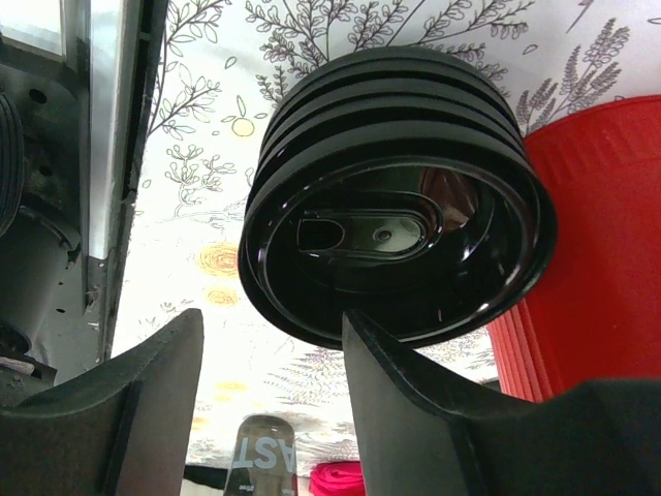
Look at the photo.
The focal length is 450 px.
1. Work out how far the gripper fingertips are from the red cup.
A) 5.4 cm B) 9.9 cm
B
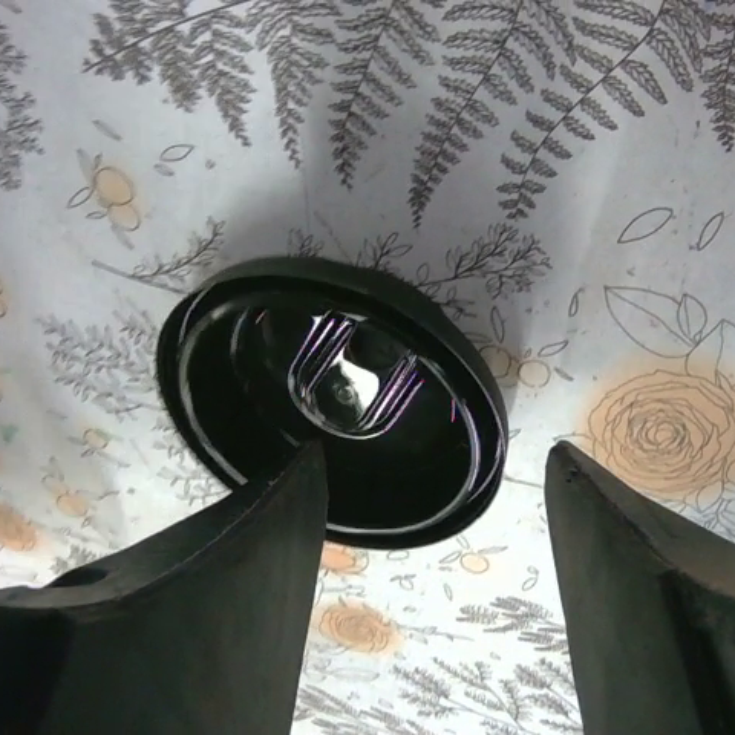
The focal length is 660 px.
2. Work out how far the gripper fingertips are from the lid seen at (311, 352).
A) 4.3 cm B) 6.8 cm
A
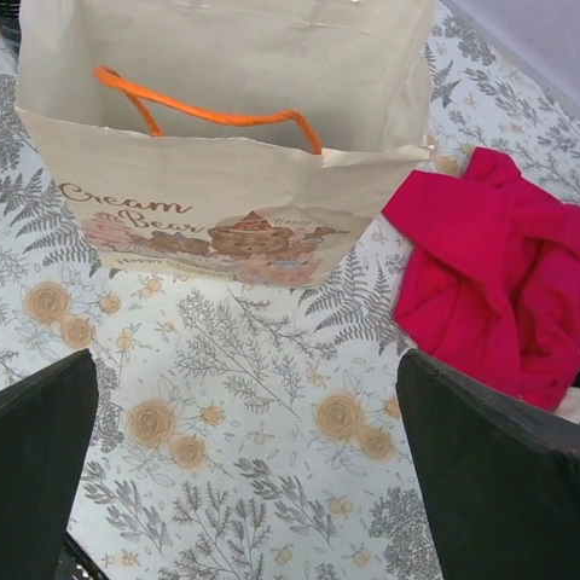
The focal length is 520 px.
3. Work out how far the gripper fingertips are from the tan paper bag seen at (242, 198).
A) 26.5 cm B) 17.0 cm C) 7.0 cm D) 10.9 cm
B
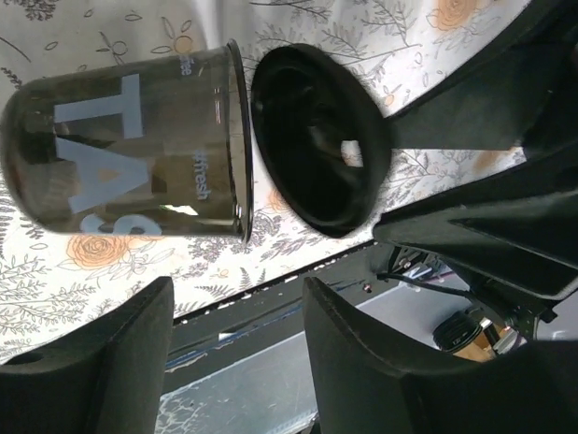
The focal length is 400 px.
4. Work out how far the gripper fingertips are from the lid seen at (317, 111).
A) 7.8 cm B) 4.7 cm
A
